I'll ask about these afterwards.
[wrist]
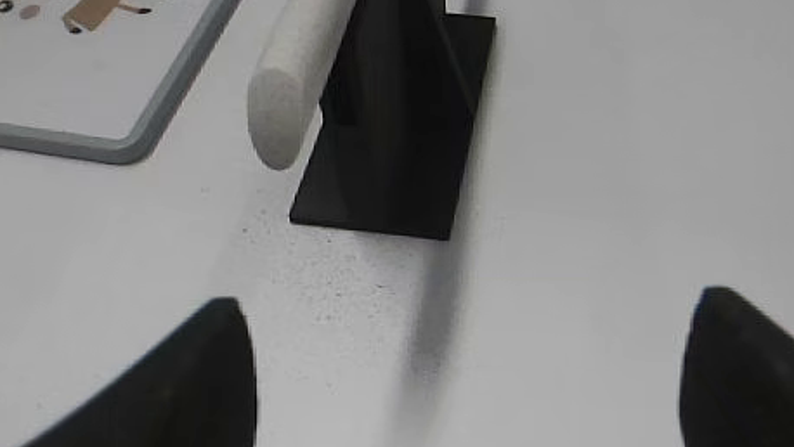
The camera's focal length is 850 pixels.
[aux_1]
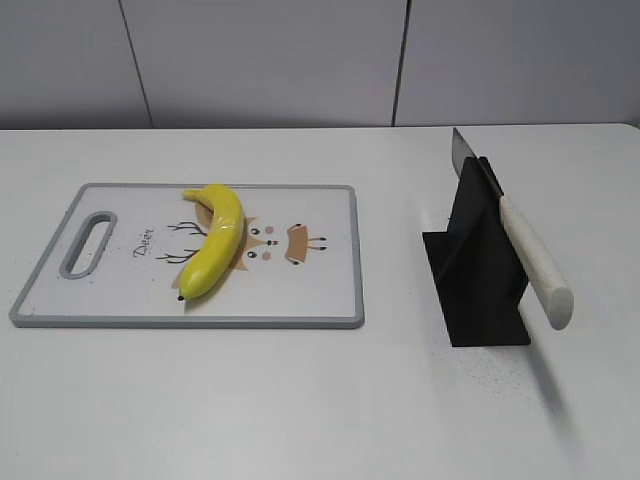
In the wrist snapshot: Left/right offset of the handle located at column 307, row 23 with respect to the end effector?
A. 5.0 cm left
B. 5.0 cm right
A

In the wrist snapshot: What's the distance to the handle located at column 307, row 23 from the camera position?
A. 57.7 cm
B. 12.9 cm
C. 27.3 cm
C

